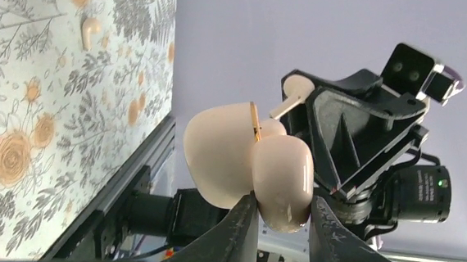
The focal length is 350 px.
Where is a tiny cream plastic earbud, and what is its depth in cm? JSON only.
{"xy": [90, 25], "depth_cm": 33.9}
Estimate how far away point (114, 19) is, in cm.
40.3
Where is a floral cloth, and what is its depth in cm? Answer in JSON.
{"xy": [52, 107], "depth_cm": 30.4}
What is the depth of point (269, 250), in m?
0.572
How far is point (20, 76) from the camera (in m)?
0.257
